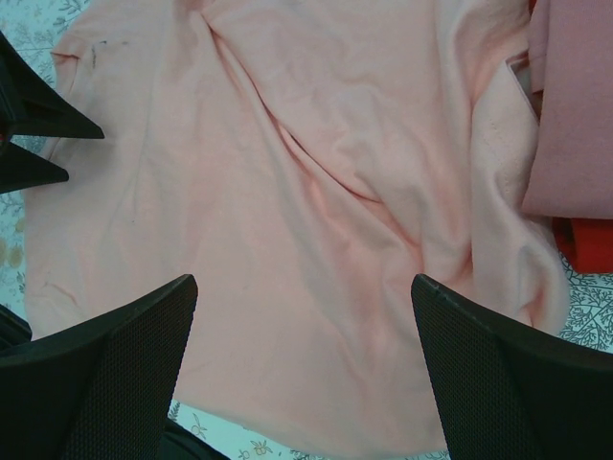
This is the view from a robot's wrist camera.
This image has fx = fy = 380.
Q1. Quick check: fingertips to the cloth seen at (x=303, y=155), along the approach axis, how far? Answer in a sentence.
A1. The cloth seen at (x=303, y=155) lies ahead of the gripper tips, along the gripper axis, by 0.158 m.

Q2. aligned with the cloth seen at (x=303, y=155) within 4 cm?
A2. No

